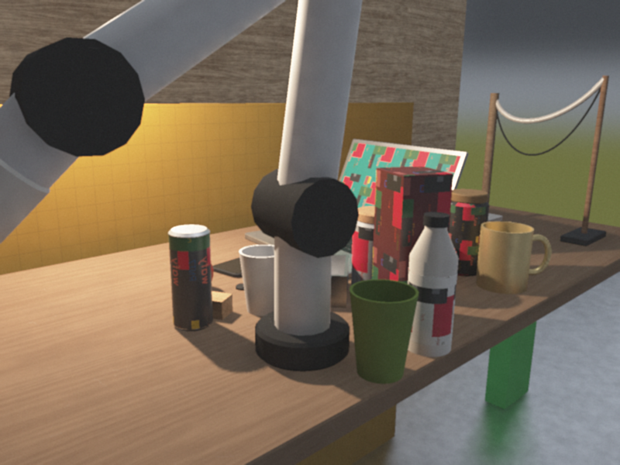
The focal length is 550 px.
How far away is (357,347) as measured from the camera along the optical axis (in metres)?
0.607

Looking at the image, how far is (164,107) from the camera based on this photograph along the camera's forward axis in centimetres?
114.8

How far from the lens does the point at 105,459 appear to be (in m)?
0.475

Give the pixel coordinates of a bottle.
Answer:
[433, 287]

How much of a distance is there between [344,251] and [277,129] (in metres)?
0.448

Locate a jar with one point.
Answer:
(467,227)

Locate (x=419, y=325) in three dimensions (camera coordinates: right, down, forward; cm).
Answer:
(13.2, 11.2, 66.2)

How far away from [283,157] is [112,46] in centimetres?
22.3

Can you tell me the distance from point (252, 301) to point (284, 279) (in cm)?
16.3

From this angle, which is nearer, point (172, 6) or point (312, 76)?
point (172, 6)

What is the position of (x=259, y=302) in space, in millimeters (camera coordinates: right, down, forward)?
(-71, 99, 774)

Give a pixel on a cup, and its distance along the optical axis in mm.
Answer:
(382, 327), 578 mm

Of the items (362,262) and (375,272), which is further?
(362,262)

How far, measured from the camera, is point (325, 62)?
22.66 inches

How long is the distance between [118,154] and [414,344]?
0.726m

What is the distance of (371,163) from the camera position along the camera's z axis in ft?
4.078

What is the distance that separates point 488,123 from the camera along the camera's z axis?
131.9cm

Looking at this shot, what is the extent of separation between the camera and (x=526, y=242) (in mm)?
863

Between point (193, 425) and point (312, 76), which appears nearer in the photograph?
point (193, 425)

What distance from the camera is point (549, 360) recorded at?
2.604m
